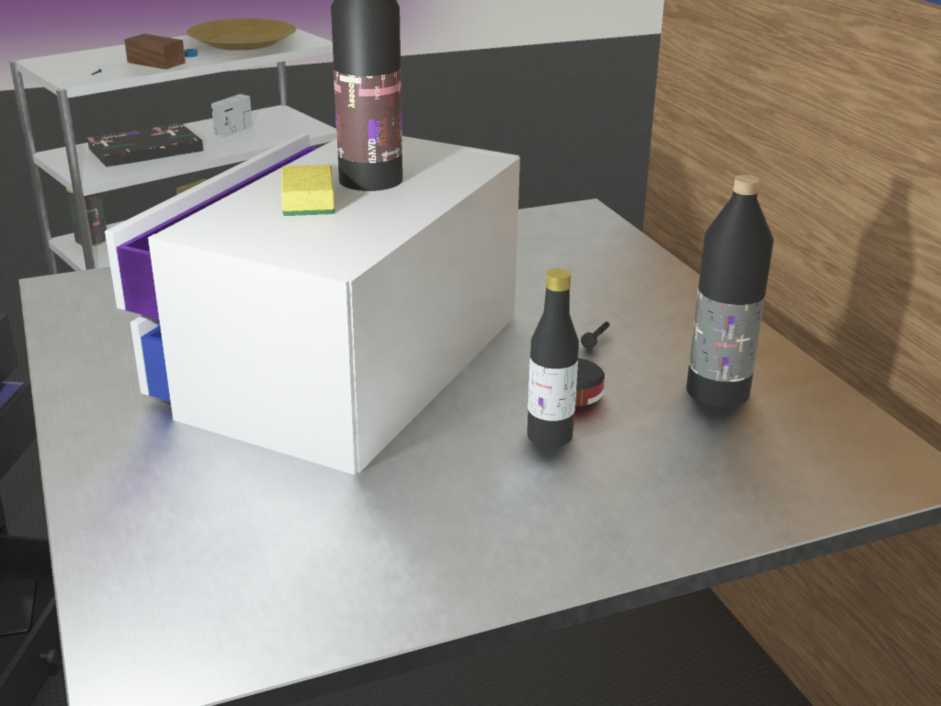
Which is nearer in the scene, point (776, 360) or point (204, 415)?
point (204, 415)

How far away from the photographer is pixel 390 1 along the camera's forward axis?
55.58 inches

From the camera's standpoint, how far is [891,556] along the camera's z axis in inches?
68.86

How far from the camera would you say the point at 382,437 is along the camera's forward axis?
56.03 inches

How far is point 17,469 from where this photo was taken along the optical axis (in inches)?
103.79

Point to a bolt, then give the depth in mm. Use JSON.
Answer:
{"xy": [592, 337], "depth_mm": 1659}

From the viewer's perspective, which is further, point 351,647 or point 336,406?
point 336,406

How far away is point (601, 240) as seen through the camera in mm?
2031

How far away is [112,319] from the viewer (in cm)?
173.7

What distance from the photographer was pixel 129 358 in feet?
5.35

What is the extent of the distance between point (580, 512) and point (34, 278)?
105.5 cm

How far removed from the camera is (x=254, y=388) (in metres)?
1.39

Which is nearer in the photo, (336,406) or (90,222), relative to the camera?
(336,406)

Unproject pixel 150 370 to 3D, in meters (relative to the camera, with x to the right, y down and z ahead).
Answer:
(-0.426, 0.023, 1.493)

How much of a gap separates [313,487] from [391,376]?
6.66 inches

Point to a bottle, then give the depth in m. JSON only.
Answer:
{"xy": [553, 367], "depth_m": 1.384}

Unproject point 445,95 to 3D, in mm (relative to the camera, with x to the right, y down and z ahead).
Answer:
(-121, -1238, 5396)

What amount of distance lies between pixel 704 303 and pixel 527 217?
2.291 feet

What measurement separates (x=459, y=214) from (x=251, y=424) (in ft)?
1.26
